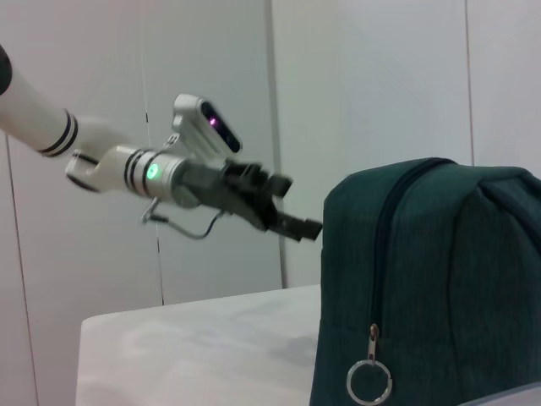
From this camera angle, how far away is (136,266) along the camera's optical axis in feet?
4.53

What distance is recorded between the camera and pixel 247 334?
54.8 cm

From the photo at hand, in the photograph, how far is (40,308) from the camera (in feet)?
4.31

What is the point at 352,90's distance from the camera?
1.03 m

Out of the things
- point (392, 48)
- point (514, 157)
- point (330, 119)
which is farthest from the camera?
point (330, 119)

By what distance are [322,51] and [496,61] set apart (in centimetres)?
50.7

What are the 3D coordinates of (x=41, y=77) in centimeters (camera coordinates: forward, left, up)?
(132.0, 59.9, 32.6)

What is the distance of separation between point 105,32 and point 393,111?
84.7 centimetres

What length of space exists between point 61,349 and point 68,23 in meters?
0.84

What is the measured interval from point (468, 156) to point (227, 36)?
89.6cm

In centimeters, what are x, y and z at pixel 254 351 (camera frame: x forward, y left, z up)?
(50.1, 2.1, -14.3)

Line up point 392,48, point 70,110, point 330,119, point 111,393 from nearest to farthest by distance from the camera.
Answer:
point 111,393
point 392,48
point 330,119
point 70,110

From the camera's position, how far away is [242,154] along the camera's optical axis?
144.0 centimetres

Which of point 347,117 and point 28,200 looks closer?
point 347,117

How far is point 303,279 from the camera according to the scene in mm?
1394

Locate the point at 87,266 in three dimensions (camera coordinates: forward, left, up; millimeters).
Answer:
(1346, 493, -162)

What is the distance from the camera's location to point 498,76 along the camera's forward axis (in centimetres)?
68.5

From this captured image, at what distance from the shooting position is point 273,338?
53.2cm

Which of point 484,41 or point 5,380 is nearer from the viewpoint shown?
point 484,41

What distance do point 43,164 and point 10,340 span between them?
0.45 m

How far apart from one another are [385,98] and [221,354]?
0.60 m

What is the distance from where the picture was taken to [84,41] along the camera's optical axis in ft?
4.41
